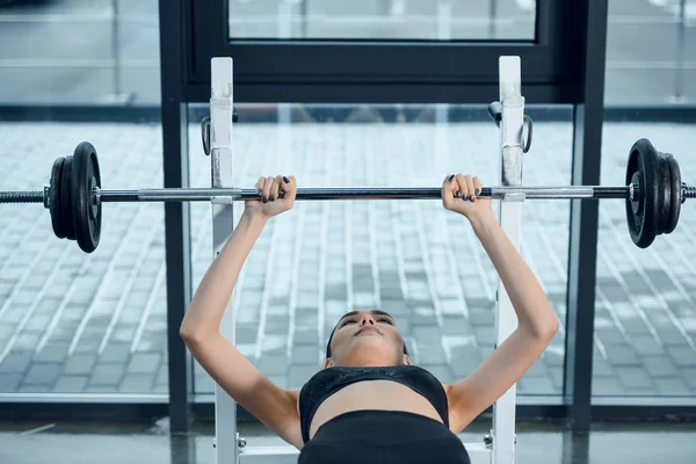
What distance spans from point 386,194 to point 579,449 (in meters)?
1.16

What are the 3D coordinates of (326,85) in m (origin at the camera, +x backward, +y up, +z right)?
(-2.74, 0.40, -0.06)

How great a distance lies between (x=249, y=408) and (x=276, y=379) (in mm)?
984

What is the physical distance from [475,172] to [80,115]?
115 cm

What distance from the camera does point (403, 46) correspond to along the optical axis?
2.73m

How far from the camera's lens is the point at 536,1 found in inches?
108

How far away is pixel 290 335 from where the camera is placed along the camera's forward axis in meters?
3.02

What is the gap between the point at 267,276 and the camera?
3.01 m

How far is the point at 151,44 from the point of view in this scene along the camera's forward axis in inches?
109

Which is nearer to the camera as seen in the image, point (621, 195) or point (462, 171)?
point (621, 195)

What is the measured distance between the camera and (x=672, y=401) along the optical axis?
9.74 feet

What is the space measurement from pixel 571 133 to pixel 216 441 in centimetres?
136

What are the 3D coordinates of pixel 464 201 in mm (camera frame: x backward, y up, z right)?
(-1998, 61, 233)

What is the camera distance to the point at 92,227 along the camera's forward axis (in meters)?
2.03

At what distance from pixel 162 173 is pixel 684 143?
149 cm

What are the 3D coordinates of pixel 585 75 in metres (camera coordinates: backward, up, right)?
(-2.69, 0.42, 0.64)

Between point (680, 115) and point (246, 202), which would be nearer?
point (246, 202)

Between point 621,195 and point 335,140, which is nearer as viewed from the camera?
point 621,195

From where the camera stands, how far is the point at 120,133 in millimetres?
2861

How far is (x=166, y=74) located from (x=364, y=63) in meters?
0.54

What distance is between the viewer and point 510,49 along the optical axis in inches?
108
